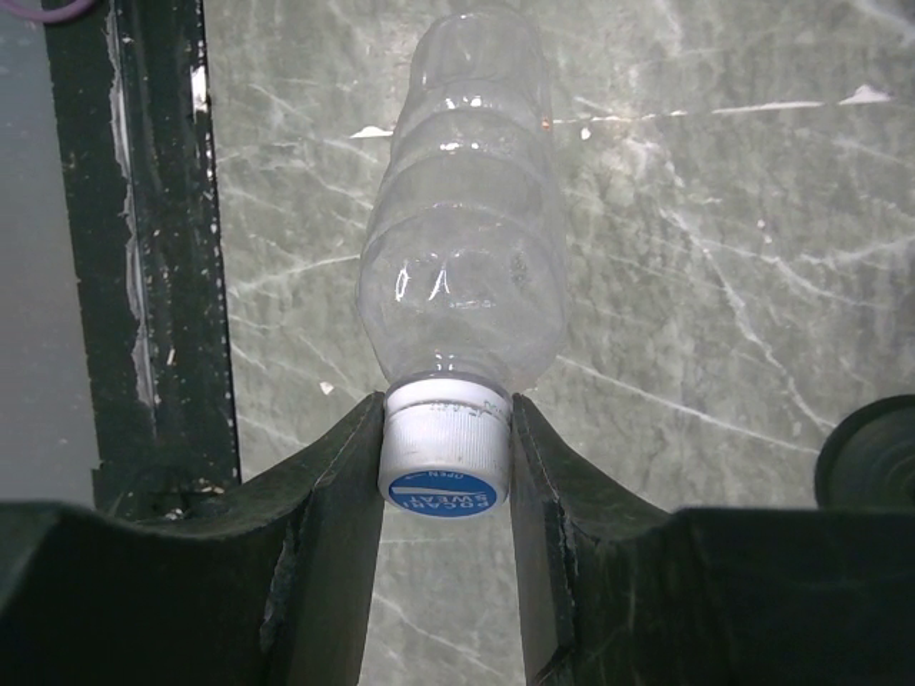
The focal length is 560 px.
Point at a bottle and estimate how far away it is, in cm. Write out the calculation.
Position in the image: (462, 272)
Endpoints: (362, 261), (564, 261)
Size in pixels = 564 - 362 = 202 px
True size ≈ 5.8 cm
Depth = focal length × true size / size in pixels = 560 × 5.8 / 202 = 16.1 cm
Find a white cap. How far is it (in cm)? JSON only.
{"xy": [446, 458], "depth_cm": 11.6}
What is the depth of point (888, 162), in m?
0.329
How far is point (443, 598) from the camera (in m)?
0.409
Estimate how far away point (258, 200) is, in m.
0.391
